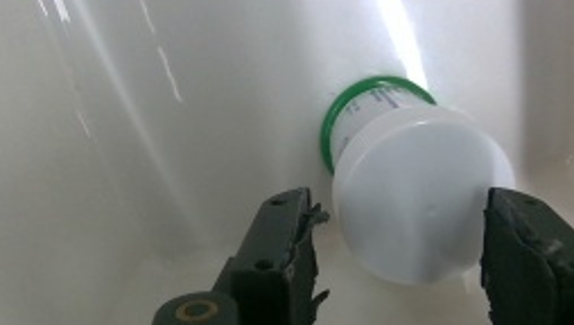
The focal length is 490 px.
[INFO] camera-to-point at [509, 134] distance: 154 mm
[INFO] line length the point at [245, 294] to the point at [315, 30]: 91 mm
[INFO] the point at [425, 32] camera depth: 144 mm
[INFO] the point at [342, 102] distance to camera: 149 mm
